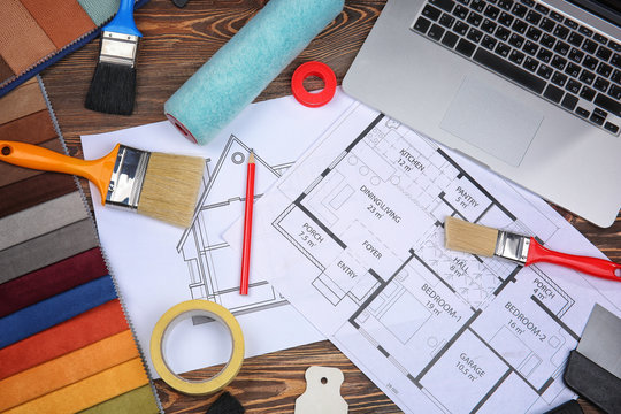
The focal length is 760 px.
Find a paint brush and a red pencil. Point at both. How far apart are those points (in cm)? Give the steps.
Paint brush: at (520, 250), depth ≈ 88.1 cm
Red pencil: at (247, 225), depth ≈ 87.1 cm
Difference across the image ≈ 31.6 cm
Depth difference = 88.1 - 87.1 = 1.0 cm
Distance = √(difference across the image² + depth difference²) = √(31.6² + 1.0²) = 31.6 cm
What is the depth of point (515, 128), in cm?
89.6
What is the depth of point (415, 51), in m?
0.895
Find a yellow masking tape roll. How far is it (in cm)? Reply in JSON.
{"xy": [190, 313], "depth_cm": 81.6}
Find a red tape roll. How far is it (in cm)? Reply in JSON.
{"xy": [321, 75], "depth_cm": 90.6}
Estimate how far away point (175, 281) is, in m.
0.869
